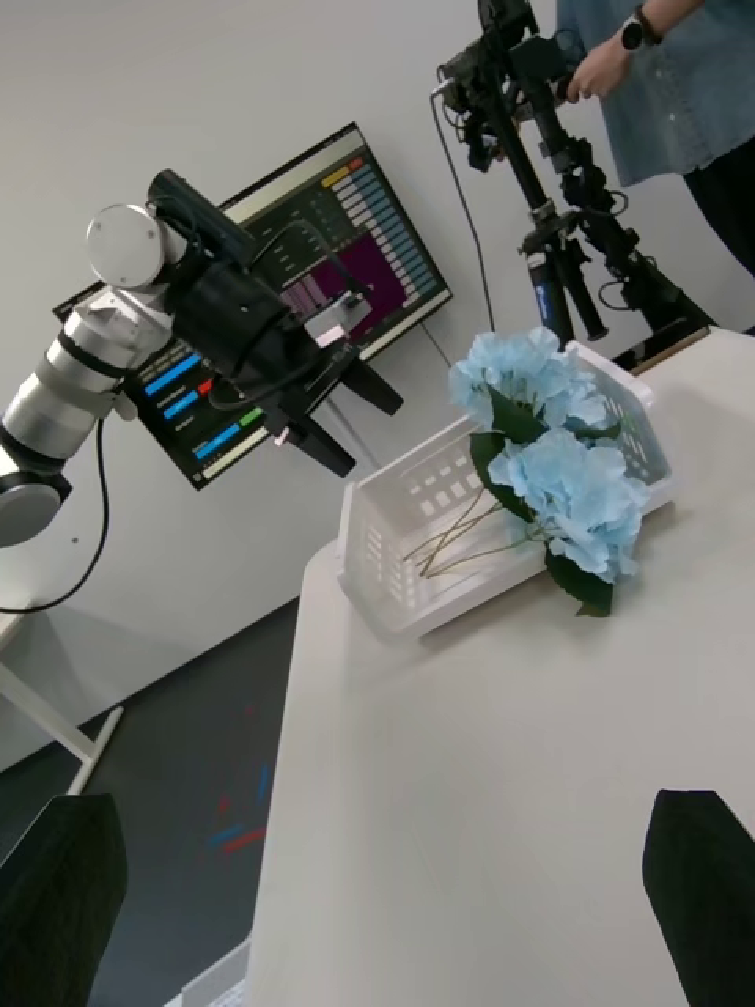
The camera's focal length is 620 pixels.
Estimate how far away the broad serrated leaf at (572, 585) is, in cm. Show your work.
Actual span ≈ 6.4 cm
Opposite edges: (547, 570), (611, 609)
Span in the image = √((611 - 547)² + (609 - 570)²) = 75 px
Depth = focal length · actual span / span in the image = 620 · 6.4 / 75 = 52.9 cm
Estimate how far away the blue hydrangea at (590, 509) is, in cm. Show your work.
Actual span ≈ 14.1 cm
Opposite edges: (536, 440), (634, 565)
Span in the image = √((634 - 536)² + (565 - 440)²) = 159 px
Depth = focal length · actual span / span in the image = 620 · 14.1 / 159 = 55.0 cm
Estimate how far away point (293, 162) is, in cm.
189.9
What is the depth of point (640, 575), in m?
0.564
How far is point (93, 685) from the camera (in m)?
2.910
